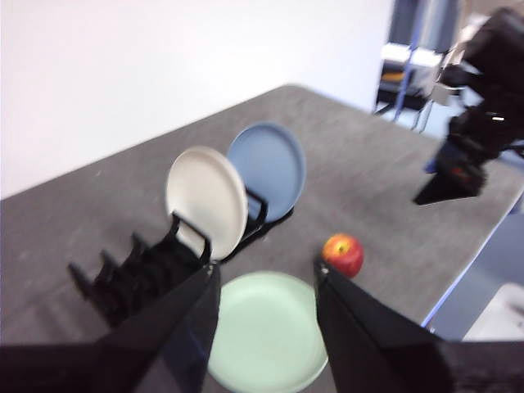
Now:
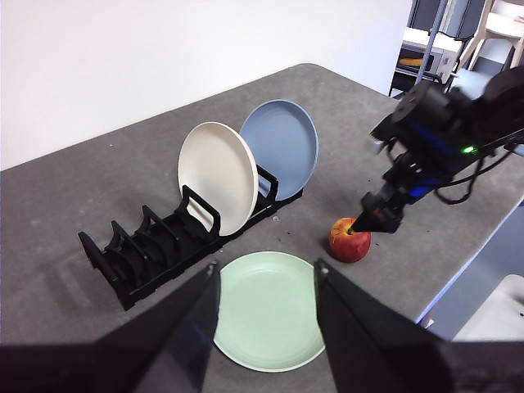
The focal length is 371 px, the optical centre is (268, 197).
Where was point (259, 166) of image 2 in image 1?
[247, 188]
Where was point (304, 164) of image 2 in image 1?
[292, 184]
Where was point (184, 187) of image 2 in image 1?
[173, 213]
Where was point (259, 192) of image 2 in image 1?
[249, 214]
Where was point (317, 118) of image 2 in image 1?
[304, 137]
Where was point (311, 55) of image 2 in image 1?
[295, 75]
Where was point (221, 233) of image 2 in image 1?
[213, 257]
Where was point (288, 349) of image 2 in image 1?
[286, 373]
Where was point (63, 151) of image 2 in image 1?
[50, 182]
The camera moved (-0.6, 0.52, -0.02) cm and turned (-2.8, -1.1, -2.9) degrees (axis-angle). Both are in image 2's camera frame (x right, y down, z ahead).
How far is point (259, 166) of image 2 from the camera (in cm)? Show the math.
In image 1: (247, 188)
Lens distortion: small
Corrected for the turn = (247, 188) rotated by (2.8, 1.1, 2.9) degrees = (255, 169)
Shift in x = 255 - 259 = -4 px, too small to triangulate
Estimated depth ~ 72.3 cm
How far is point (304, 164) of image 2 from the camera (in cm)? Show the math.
In image 1: (292, 184)
Lens distortion: small
Corrected for the turn = (292, 184) rotated by (2.8, 1.1, 2.9) degrees = (300, 167)
Shift in x = 300 - 304 = -4 px, too small to triangulate
Estimated depth ~ 70.6 cm
